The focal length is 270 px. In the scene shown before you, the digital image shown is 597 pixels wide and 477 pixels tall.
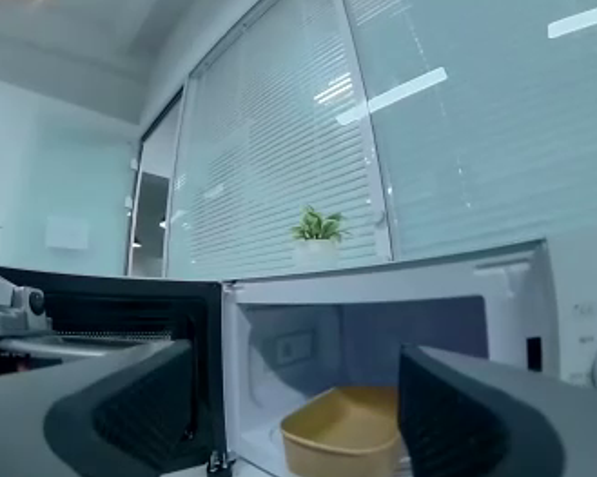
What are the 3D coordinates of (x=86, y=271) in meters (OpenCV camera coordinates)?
(-1.457, 0.253, 1.606)

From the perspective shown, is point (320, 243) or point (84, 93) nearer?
point (320, 243)

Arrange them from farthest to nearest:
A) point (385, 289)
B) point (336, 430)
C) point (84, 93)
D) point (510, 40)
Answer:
point (84, 93), point (510, 40), point (336, 430), point (385, 289)

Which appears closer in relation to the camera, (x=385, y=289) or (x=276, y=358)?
(x=385, y=289)

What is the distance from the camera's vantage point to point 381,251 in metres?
0.521

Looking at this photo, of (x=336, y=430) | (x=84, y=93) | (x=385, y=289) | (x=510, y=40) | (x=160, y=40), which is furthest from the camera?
(x=160, y=40)

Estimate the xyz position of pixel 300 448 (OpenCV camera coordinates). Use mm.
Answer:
(3, 184, 211)

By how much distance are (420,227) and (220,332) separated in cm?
38.9

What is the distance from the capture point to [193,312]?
1.044 feet

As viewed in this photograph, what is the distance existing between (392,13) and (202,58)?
46.63 inches

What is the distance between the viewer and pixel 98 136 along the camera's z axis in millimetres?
1783

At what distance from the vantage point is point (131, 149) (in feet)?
6.476

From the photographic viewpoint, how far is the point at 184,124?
1.344 metres

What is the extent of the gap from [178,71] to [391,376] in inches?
79.21

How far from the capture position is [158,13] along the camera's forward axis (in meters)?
1.825

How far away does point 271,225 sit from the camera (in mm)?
783

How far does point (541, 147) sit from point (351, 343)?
485mm

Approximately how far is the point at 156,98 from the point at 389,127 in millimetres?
1964

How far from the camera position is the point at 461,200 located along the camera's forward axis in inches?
17.44

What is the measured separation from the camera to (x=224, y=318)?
1.106 feet

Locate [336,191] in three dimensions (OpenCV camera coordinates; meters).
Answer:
(0.091, -0.111, 0.637)

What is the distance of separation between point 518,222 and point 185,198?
3.973ft

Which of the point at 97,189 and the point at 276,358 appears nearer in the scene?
the point at 276,358
